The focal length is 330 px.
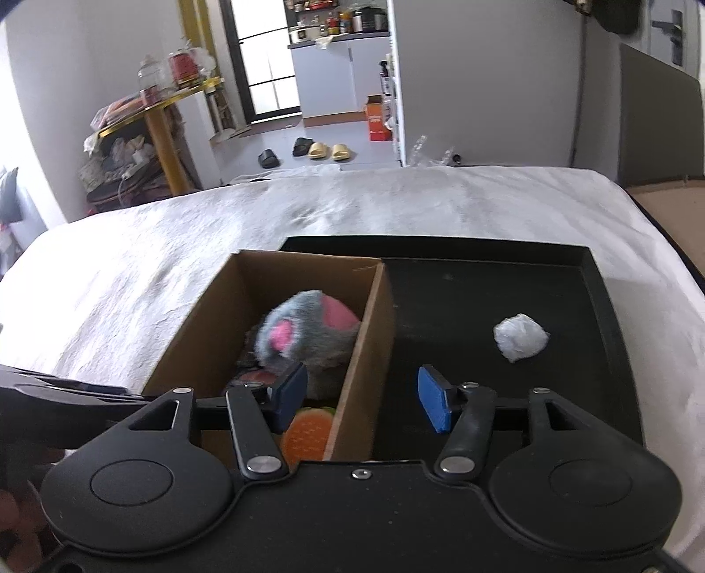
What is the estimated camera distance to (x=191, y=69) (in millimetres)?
750

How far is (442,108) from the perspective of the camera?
1.23 meters

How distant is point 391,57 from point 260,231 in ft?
4.35

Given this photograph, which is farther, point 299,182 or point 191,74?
point 191,74

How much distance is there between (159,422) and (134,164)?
149.8cm

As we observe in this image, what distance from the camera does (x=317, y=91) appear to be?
2159mm

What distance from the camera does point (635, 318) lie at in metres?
0.28

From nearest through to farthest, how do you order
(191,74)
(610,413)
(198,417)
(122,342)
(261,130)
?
(198,417), (610,413), (122,342), (191,74), (261,130)

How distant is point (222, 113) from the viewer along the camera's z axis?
2473 mm

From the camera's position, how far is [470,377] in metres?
0.27

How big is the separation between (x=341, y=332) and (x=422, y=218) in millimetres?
304

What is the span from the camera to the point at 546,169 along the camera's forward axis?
0.55 meters

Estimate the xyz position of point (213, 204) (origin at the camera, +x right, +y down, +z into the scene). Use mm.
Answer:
(-300, -173, 601)

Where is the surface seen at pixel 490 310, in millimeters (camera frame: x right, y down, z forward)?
(131, 21, 320)

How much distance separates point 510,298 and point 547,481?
309 millimetres

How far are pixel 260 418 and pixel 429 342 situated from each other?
0.807ft

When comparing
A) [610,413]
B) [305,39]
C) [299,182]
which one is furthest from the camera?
[305,39]

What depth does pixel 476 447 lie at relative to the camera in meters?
0.06

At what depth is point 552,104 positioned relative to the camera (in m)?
1.14

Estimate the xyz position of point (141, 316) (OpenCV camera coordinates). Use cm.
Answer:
(-31.4, 3.8, 38.9)

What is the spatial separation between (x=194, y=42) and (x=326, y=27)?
121.7 cm

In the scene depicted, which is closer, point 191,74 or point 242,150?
point 191,74

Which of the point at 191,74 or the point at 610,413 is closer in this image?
the point at 610,413
